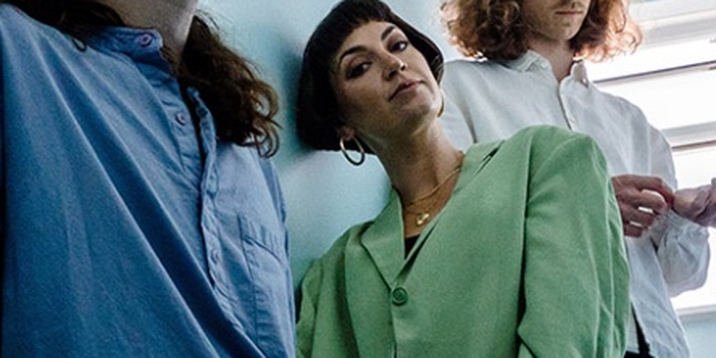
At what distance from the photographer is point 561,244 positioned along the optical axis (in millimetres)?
1757

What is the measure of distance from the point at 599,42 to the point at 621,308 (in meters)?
0.96

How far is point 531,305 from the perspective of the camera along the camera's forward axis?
5.58 feet

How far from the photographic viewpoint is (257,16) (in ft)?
6.69

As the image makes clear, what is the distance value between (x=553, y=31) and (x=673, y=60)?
7.53 ft

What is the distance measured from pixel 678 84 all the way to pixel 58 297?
373 cm

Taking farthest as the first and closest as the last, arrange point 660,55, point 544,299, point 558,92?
point 660,55 > point 558,92 > point 544,299

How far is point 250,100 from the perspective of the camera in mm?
1671

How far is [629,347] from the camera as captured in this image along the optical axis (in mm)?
2034

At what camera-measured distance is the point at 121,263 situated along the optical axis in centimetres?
125

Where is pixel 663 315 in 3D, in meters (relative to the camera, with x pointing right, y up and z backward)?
(0.48, -0.22, -2.14)

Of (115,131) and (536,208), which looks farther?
(536,208)

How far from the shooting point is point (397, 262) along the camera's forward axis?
1.86m

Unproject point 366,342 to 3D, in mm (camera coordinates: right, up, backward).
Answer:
(12, -214, -1790)

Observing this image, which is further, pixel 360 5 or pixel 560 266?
pixel 360 5

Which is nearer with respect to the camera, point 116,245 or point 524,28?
point 116,245

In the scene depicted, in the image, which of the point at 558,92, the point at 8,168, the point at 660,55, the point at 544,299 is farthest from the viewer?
the point at 660,55

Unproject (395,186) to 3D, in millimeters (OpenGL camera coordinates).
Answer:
(58, -11, -2058)

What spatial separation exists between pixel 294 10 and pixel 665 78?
276 centimetres

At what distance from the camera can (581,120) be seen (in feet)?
8.01

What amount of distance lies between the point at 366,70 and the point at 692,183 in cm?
263

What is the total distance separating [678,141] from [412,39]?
8.39 ft

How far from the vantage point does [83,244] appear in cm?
124
